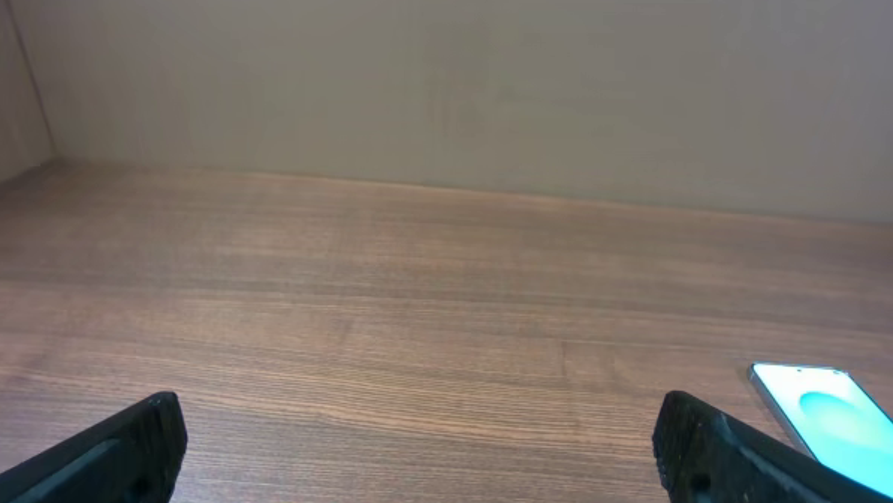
forward reach from the fingertips to the phone: 16.0 cm.
the phone alignment move from the gripper axis: Right by 26.9 cm / down by 17.1 cm.
